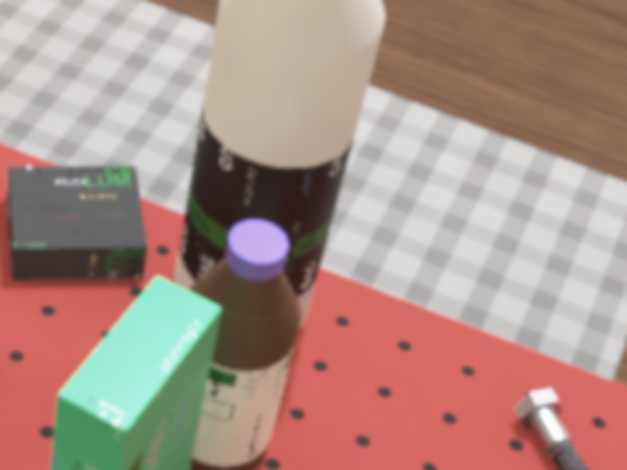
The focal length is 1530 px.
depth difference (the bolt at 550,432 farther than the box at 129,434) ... 231mm.
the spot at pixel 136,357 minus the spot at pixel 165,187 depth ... -324mm.
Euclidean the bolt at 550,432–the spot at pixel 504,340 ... 88mm.
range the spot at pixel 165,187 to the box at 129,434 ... 369mm.
